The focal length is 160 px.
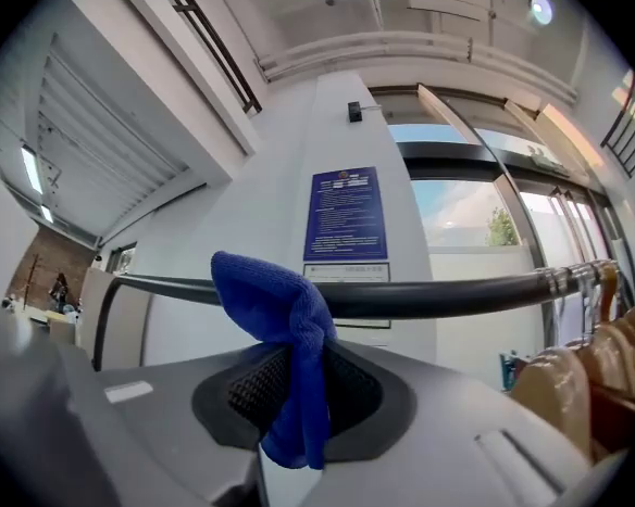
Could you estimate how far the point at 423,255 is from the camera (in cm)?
49.4

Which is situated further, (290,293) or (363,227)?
(363,227)

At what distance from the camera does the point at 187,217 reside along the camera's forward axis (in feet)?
3.371

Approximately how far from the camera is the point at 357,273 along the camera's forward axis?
528 mm

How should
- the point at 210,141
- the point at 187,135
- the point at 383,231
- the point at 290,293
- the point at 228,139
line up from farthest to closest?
the point at 228,139, the point at 210,141, the point at 187,135, the point at 383,231, the point at 290,293

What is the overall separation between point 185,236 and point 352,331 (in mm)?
1181

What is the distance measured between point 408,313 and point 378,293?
2.5 centimetres

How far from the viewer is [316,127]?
963mm

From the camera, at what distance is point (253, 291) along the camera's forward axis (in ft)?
0.330

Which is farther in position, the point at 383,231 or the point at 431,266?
the point at 383,231

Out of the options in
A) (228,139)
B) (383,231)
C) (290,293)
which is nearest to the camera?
(290,293)

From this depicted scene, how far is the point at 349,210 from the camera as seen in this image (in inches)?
24.76

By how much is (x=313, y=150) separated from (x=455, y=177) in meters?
1.044

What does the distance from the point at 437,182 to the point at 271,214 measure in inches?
46.40

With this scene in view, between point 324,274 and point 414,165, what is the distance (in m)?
1.066

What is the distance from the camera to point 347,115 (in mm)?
943

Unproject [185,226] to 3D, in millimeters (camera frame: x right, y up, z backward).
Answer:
(-955, 207, -991)

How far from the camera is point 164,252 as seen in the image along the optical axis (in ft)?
3.203

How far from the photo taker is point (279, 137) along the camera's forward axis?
1060 millimetres

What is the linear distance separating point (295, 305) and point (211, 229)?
3.273 feet

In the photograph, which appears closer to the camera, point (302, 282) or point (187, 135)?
point (302, 282)

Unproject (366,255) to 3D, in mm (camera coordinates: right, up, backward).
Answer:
(166, -7, -540)

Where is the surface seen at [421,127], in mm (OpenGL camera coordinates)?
(1126, 1373, -1376)
